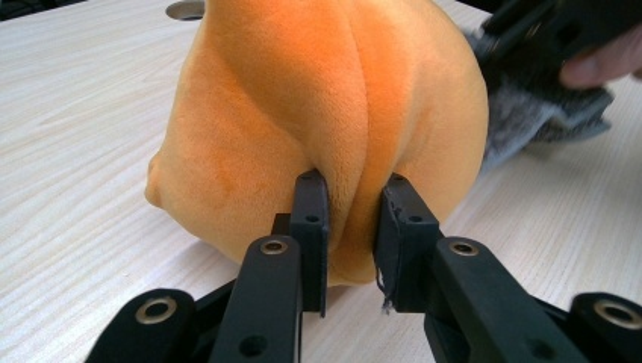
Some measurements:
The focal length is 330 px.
Estimate depth: the orange plush at <333, 114>.
a: 0.070 meters
b: 0.034 meters
c: 0.101 meters
d: 0.049 meters
c: 0.101 meters

Which is farther away in this picture, the surface at <159, 61> or the surface at <115, 335>?
a: the surface at <115, 335>
b: the surface at <159, 61>
b: the surface at <159, 61>

The surface at <323, 135> is how far from the camera?
a: 0.375 meters
b: 0.183 meters
c: 0.089 meters
c: 0.089 meters

Compare the depth of the surface at <44, 21> and the surface at <430, 191>; which is closer to the camera?
a: the surface at <44, 21>
b: the surface at <430, 191>
b: the surface at <430, 191>

Less than 0.12 meters between the lens and the surface at <183, 331>?
a: No
b: Yes
b: Yes

Find the distance between the surface at <417, 88> and the orange plush at <333, 114>.
a: 0.016 meters
b: 0.009 meters
c: 0.030 meters
c: 0.030 meters

depth from camera for the surface at <417, 88>
a: 0.025 meters
b: 0.052 meters
c: 0.108 meters
c: 0.108 meters

